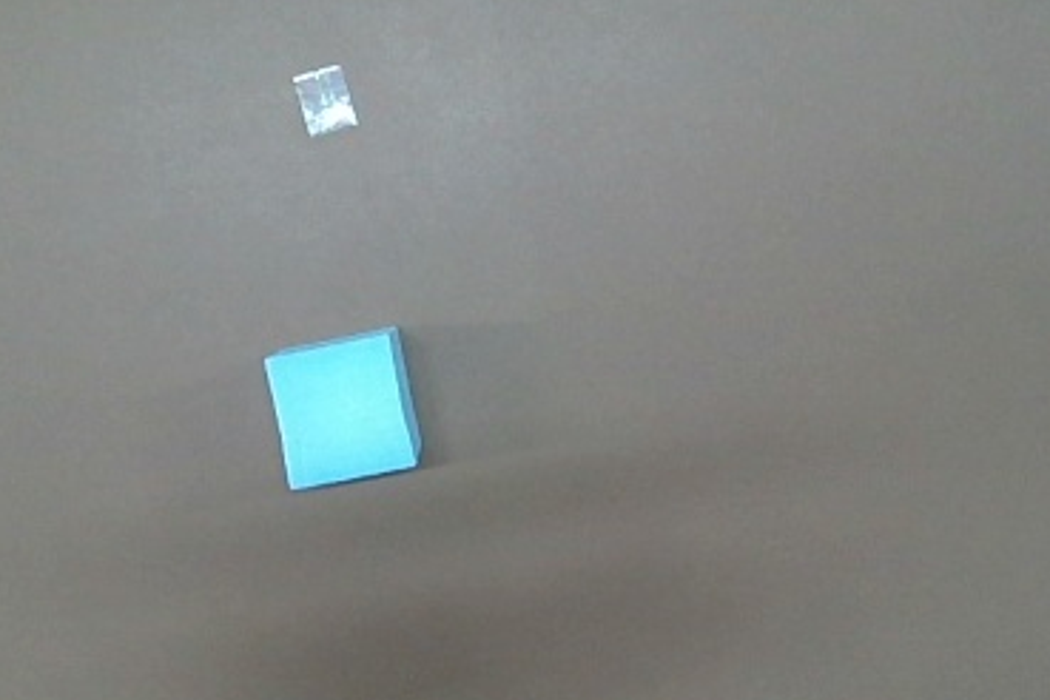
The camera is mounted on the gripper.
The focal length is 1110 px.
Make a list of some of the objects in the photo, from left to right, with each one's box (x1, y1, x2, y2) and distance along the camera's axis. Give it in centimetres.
- light blue cube: [265, 327, 421, 489]; 51.1 cm
- small silver foil square: [293, 65, 359, 137]; 53.3 cm

